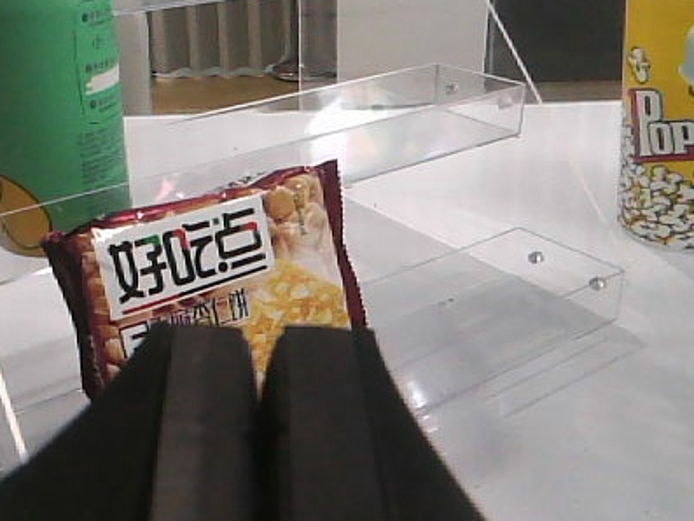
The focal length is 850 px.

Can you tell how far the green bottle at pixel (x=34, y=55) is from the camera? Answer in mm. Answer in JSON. {"value_mm": 334}
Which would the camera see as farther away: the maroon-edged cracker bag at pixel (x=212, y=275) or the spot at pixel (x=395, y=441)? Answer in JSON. {"value": "maroon-edged cracker bag at pixel (x=212, y=275)"}
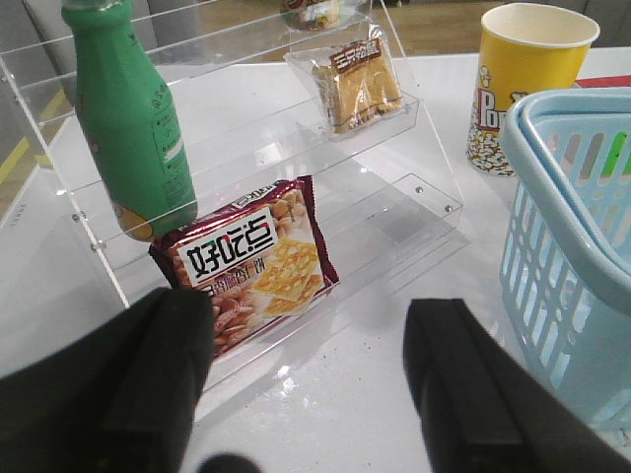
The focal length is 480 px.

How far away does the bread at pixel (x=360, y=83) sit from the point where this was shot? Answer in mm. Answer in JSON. {"value_mm": 478}
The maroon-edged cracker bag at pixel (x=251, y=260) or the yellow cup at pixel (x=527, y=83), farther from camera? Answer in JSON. {"value": "yellow cup"}
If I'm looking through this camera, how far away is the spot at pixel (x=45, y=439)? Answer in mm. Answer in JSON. {"value_mm": 66}
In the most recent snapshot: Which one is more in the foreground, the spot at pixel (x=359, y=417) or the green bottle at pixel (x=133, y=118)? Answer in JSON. {"value": "green bottle at pixel (x=133, y=118)"}
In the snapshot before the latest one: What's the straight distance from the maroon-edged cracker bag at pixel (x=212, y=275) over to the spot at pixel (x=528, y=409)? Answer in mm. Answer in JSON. {"value_mm": 182}
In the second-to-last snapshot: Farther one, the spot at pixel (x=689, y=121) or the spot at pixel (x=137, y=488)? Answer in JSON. {"value": "spot at pixel (x=689, y=121)"}
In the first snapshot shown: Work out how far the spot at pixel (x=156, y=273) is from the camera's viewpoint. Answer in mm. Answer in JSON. {"value_mm": 348}
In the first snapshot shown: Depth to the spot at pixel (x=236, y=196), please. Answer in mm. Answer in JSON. {"value_mm": 372}
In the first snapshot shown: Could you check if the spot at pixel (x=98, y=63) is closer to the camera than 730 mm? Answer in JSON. {"value": true}
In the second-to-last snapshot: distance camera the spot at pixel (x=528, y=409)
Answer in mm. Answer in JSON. {"value_mm": 448}
